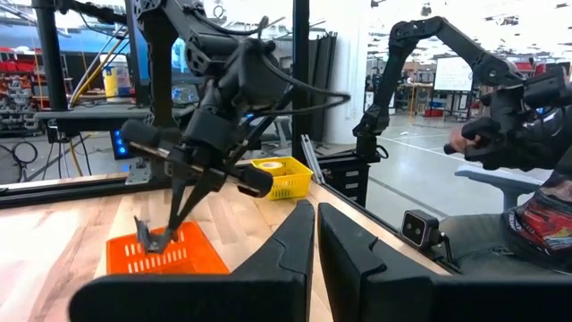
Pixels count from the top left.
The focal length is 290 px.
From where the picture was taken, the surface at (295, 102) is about 78 cm away.
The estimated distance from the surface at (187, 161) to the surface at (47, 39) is 82 cm.
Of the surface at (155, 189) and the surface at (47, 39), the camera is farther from the surface at (47, 39).
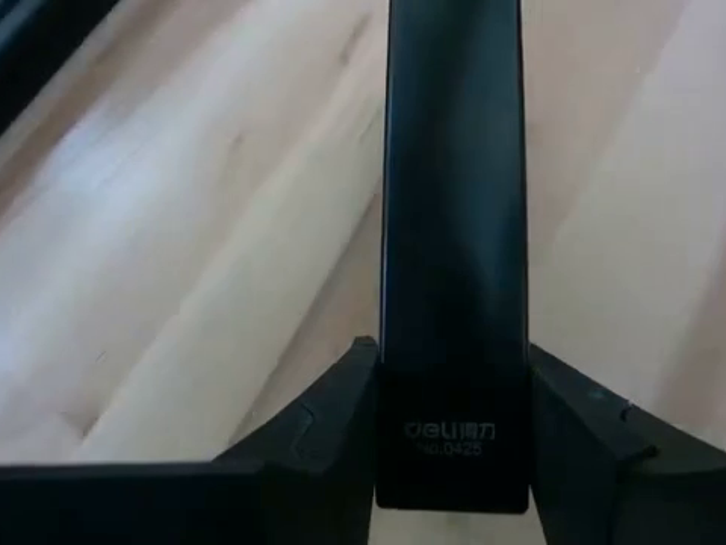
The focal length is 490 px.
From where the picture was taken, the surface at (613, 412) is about 7 cm away.
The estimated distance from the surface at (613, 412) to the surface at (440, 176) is 5 cm.
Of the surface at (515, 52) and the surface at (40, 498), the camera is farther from the surface at (515, 52).
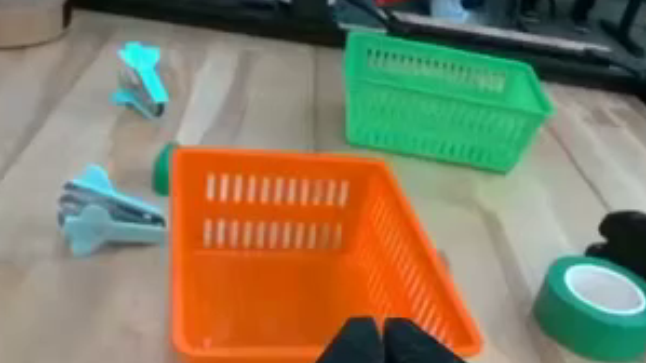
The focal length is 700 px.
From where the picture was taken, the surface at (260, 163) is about 36 cm away.
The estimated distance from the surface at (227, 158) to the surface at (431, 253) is 12 cm.
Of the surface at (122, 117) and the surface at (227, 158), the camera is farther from the surface at (122, 117).
